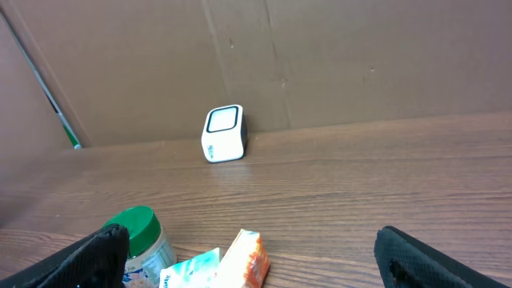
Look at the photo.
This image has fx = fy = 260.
Input: Robot, how far up or down in your own frame do you need to shift to line up with the jar at pixel x=152, y=255 in centimetres? Reply in plain English.
Output: In the gripper's frame, the jar at pixel x=152, y=255 sits relative to its pointing line, up or down, at 15.8 cm down.
Input: What's the planar correction from the current tool axis to the teal packet at pixel x=190, y=274 in centimetres? Reply in plain English.
Output: In the wrist camera view, aligning the jaws with the teal packet at pixel x=190, y=274 takes a move of 6.9 cm left and 17.5 cm down.
Input: In which direction and by how much should the end effector translate sideways to align with the jar at pixel x=152, y=255 in centimetres? Reply in plain English.
Output: With respect to the gripper tips, the lateral displacement of the jar at pixel x=152, y=255 is 11.2 cm left.
